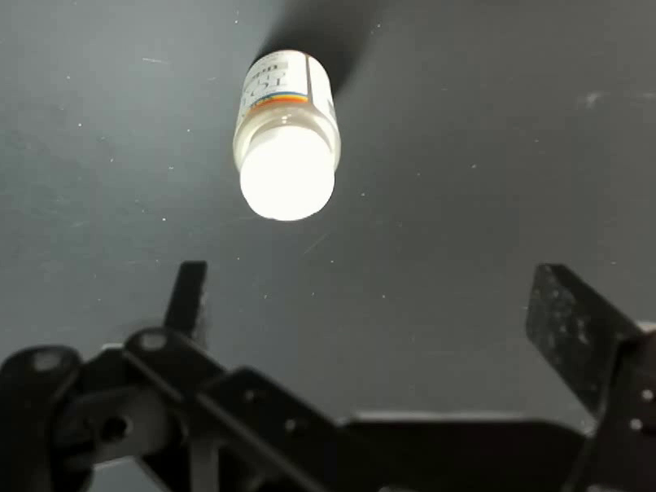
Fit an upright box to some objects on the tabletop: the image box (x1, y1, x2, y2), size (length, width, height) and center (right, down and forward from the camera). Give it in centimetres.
1. white pill bottle: [233, 51, 341, 221]; [4.6, 4.5, 11.2]; [-2.0, -6.4, 29.6] cm

